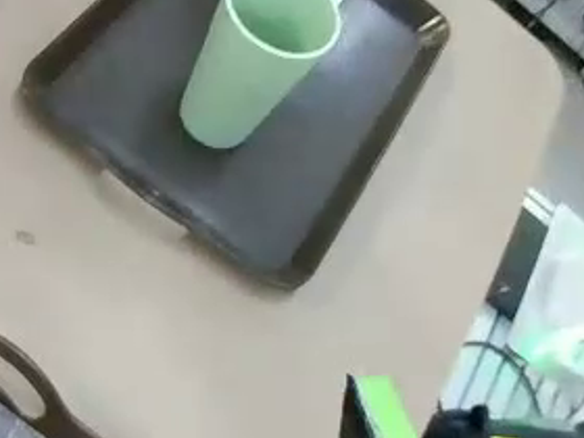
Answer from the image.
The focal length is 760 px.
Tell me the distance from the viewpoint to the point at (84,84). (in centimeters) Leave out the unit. 61.9
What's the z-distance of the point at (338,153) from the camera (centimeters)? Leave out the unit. 69.6
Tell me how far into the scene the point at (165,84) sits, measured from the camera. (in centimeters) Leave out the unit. 64.9
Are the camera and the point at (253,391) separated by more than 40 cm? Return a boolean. true
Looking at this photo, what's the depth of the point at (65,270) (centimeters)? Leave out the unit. 55.5
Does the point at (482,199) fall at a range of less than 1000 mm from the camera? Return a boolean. true
